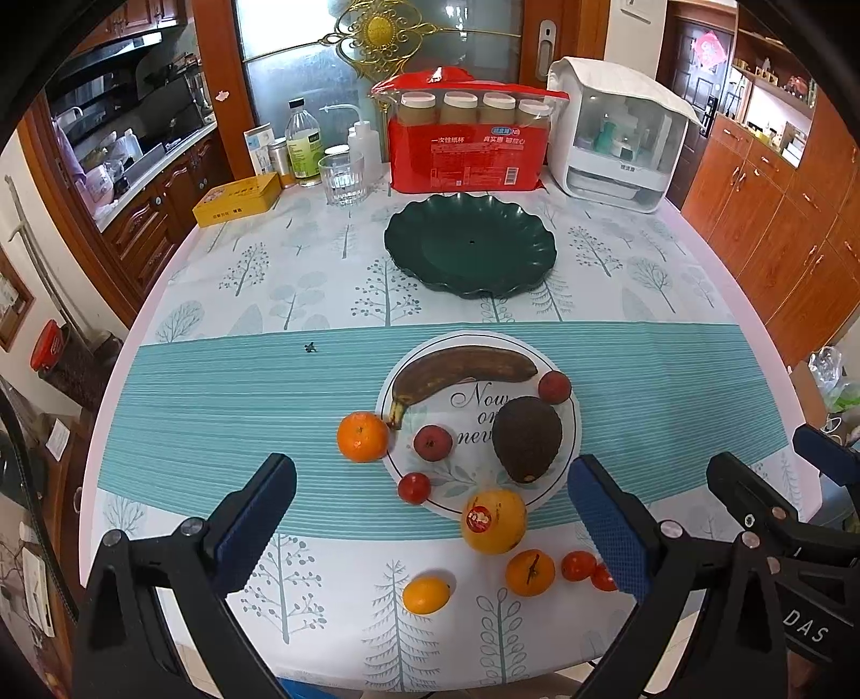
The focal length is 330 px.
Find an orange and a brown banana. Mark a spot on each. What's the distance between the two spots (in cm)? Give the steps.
Orange: at (363, 435), depth: about 26.8 cm
Brown banana: at (446, 367), depth: about 30.9 cm
Offset in the image plane: about 9.1 cm
Depth offset = 30.9 - 26.8 = 4.1 cm
Total distance = sqrt(offset in the image plane^2 + depth offset^2) = sqrt(9.1^2 + 4.1^2) = 10.0 cm
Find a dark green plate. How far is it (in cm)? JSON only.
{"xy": [467, 246], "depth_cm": 44.7}
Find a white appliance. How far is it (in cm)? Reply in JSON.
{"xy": [616, 139], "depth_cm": 44.1}
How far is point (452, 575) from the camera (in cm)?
23.3
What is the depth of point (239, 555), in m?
0.066
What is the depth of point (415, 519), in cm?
26.1
